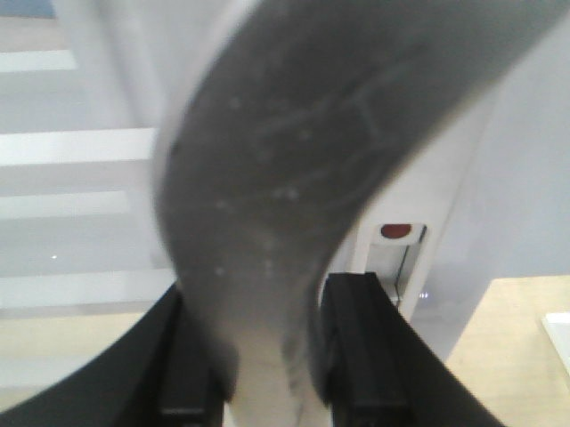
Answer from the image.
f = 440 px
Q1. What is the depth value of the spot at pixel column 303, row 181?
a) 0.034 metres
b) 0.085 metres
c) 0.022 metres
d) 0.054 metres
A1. d)

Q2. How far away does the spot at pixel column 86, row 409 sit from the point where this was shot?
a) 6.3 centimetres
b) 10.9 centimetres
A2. a)

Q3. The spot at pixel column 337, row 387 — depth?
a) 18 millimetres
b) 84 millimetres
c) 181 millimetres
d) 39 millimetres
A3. b)

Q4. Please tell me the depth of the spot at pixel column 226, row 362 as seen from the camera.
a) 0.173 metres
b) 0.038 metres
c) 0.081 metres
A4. c)

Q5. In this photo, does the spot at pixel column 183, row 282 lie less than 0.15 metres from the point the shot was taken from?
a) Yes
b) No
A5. a)

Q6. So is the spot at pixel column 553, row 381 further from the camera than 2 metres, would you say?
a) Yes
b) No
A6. b)

